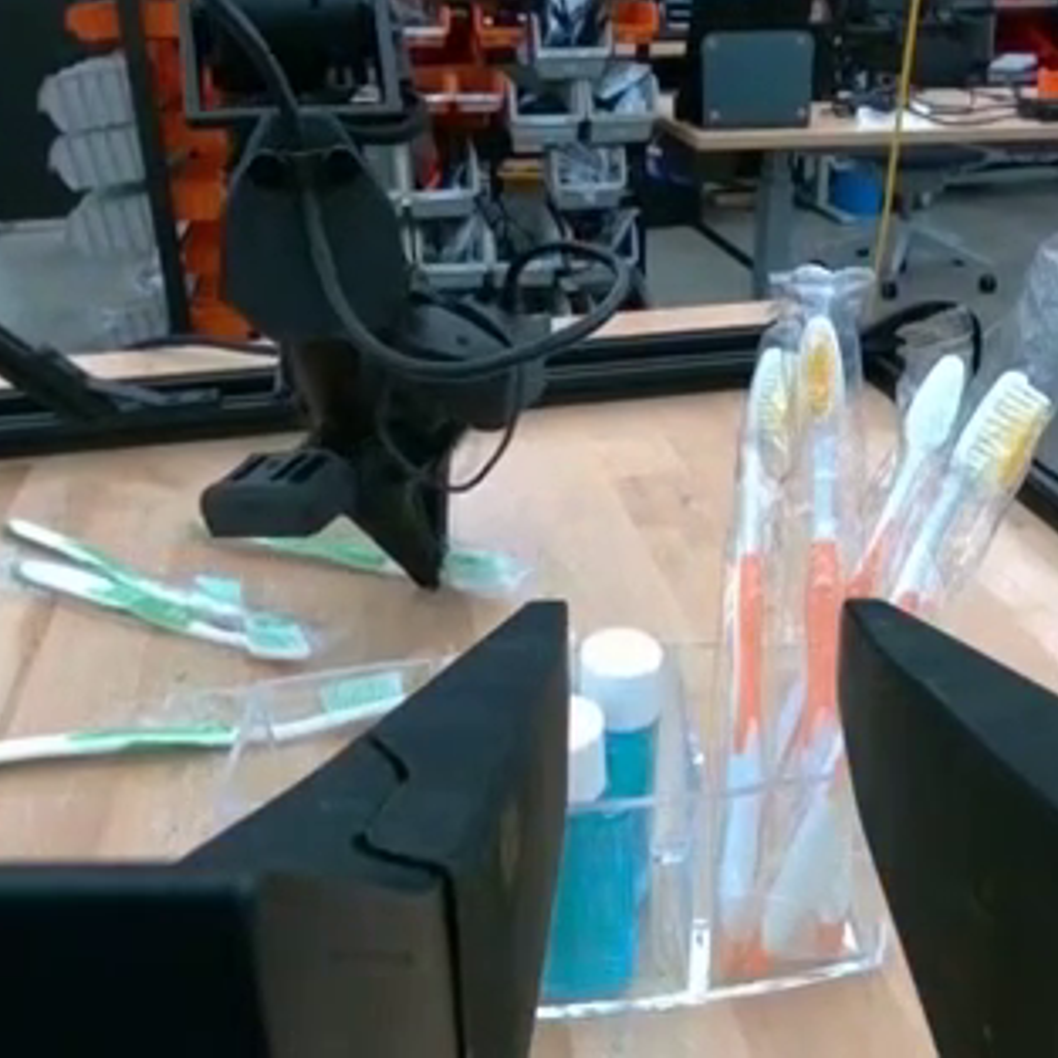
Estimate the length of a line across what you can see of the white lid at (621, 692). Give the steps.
Physical size ≈ 2.9 cm
Edge pixels: (621, 630), (621, 731)
Size in pixels = 731 - 630 = 101 px
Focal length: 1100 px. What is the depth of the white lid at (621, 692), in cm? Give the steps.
Distance from the camera = focal length * physical size / size in pixels = 1100 * 2.9 / 101 = 31.6 cm
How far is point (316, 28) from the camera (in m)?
0.39
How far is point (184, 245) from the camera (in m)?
2.65
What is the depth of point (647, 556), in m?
0.54
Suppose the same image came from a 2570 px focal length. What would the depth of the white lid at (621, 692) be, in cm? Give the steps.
Distance from the camera = focal length * physical size / size in pixels = 2570 * 2.9 / 101 = 73.8 cm
